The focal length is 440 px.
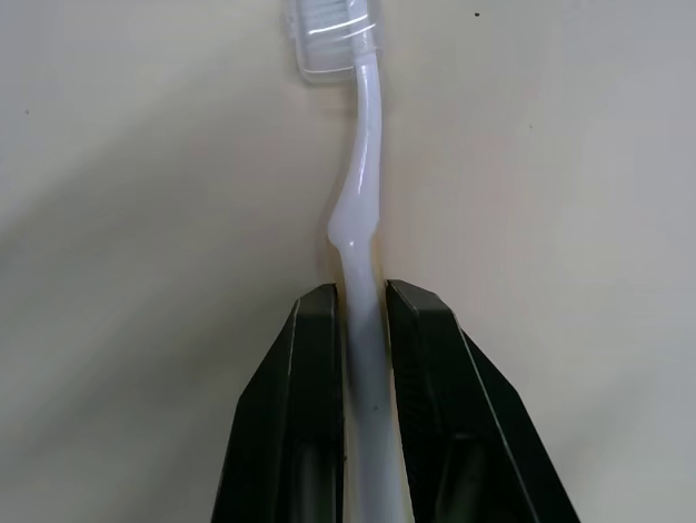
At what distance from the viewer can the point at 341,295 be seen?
91 mm

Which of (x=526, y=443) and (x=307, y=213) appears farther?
(x=307, y=213)

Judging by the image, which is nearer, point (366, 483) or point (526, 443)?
point (526, 443)

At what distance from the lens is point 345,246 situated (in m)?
0.094

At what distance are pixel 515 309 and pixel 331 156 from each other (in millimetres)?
57

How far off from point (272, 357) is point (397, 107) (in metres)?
0.066

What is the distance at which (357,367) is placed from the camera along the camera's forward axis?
89 millimetres

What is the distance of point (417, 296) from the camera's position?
82 mm

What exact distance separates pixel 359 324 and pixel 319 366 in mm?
25

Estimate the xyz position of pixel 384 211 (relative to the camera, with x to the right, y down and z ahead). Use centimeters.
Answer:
(0.8, -1.1, 10.1)

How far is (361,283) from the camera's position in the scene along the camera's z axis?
3.59 inches

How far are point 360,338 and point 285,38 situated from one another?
7.1 centimetres

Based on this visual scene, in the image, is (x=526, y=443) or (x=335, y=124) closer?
(x=526, y=443)

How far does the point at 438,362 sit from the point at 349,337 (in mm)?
27

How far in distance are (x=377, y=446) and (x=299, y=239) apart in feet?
0.155

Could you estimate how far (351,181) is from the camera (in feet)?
0.320

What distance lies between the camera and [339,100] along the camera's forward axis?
0.336 feet

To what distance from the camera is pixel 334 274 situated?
0.326 ft

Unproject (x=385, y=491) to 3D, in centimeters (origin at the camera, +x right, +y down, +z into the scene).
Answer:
(0.7, 4.6, 8.7)

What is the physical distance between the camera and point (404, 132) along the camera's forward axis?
10.3 centimetres

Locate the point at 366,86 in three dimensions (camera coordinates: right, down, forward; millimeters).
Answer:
(4, -39, 97)
